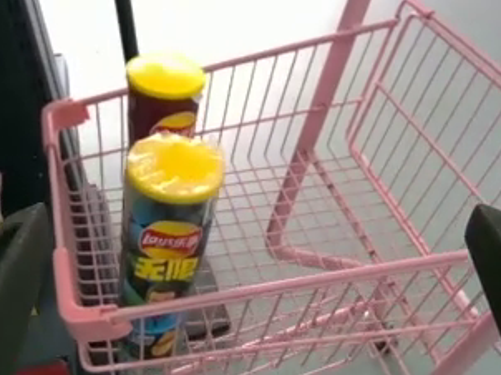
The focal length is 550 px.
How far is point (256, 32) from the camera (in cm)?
224.7
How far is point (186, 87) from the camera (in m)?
0.469
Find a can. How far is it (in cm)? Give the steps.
Position in the image: (166, 77)
Opposite edges: (129, 99), (198, 98)
Size in the image = √((198 - 129)² + (99 - 98)²) = 69 px
True size ≈ 6.0 cm
Depth = focal length · true size / size in the image = 550 · 6.0 / 69 = 47.8 cm
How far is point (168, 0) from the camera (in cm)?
235.4
